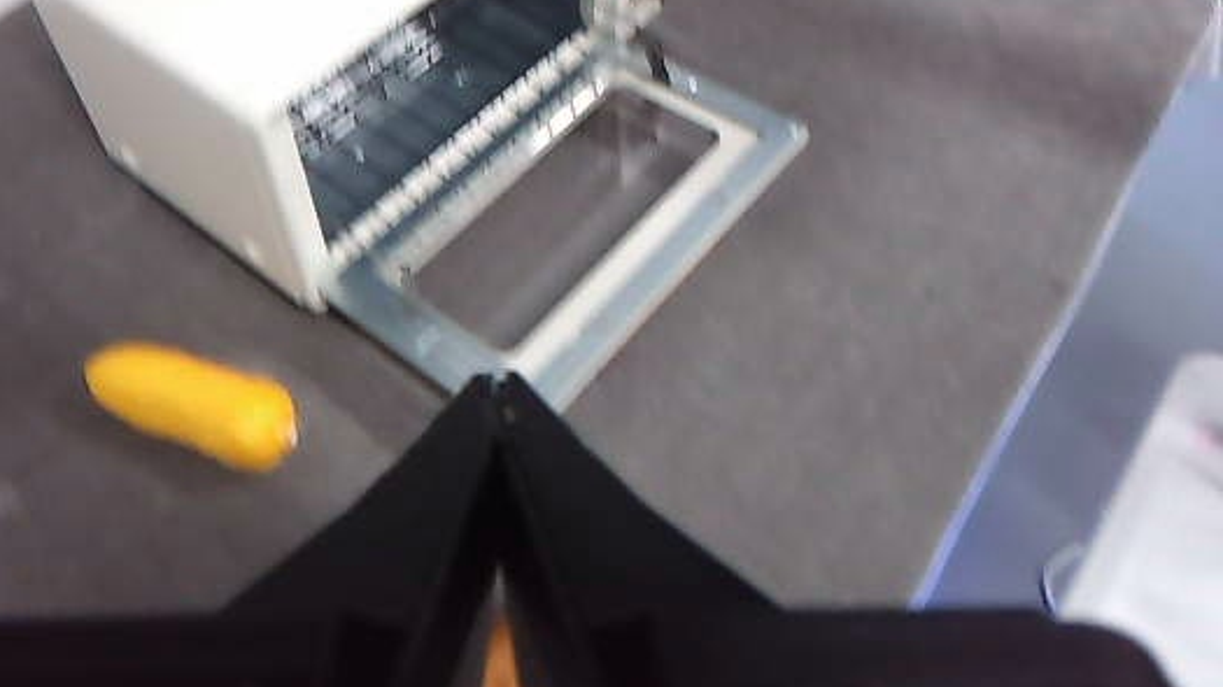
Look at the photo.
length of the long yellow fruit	13 centimetres
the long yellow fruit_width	5 centimetres
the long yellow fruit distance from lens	59 centimetres
